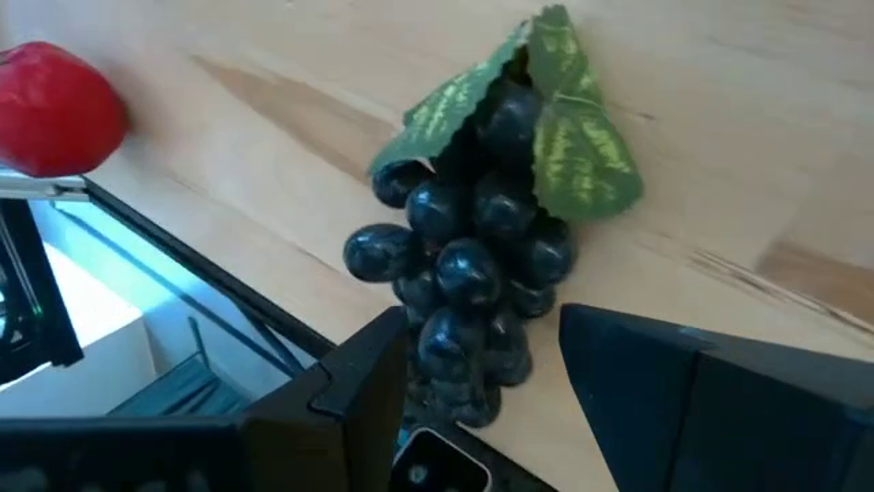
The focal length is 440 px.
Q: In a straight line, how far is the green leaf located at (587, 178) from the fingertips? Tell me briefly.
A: 5 cm, roughly.
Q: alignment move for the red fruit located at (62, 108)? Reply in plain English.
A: 19 cm left and 4 cm up to line up with the red fruit located at (62, 108).
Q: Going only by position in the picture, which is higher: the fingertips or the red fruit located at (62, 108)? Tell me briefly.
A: In the picture, the red fruit located at (62, 108) appears higher than the fingertips.
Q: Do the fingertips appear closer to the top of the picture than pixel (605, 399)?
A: Yes.
